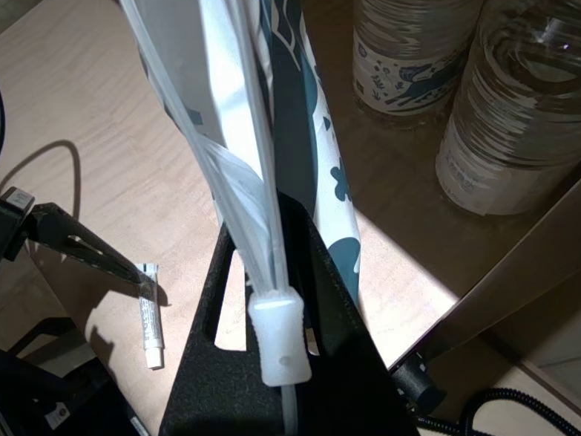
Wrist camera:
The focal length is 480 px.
- the surface at (11, 208) camera depth: 9.0 inches
- lens-to-surface at (544, 144) distance: 9.2 inches
- the surface at (1, 419) distance from viewpoint: 16.6 inches
- closest to lens, the surface at (419, 299) or the surface at (531, 378): The surface at (419, 299)
- the surface at (76, 307) observed depth: 13.3 inches
- lens-to-surface at (18, 199) distance: 9.4 inches
